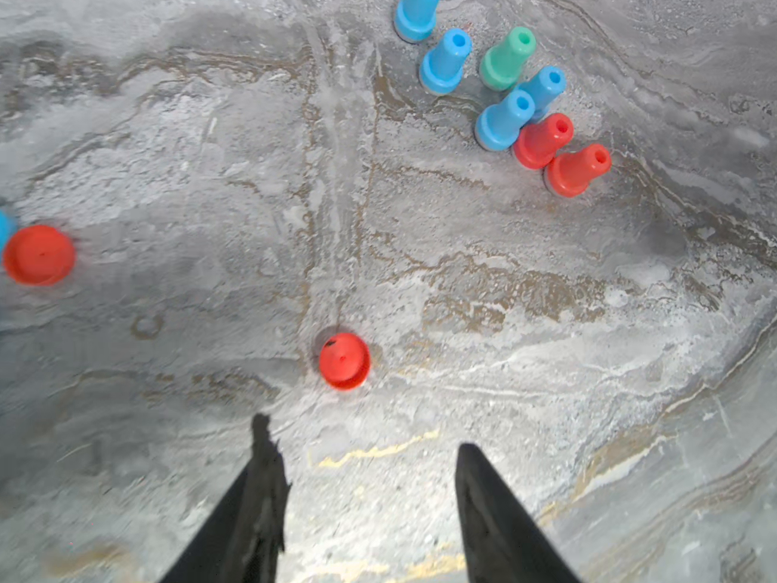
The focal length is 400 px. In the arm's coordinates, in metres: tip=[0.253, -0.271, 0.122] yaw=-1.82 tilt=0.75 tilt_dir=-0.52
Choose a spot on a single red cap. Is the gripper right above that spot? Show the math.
Single red cap: at (344, 360)
Where the gripper would land: (317, 407)
Error right in the picture ≈ 0.013 m
Error up in the picture ≈ 0.021 m
Picture right, in the arm's axes = (cos(yaw), sin(yaw)) = (cos(-1.82), sin(-1.82)) = (-0.247, -0.969)
Picture up, in the arm's axes = (-sin(yaw), cos(yaw)) = (0.969, -0.247)
Move = error right × picture right + error up × picture up = 0.013 × (-0.247, -0.969) + 0.021 × (0.969, -0.247) = (0.017, -0.018) m
Goal = tip + move = (0.253, -0.271) + (0.017, -0.018) = (0.270, -0.289) m
Length of the move = √(0.017² + (-0.018)²) = 0.025 m
Lined up (within 0.02 m)? 0.025 ≥ 0.02, so no
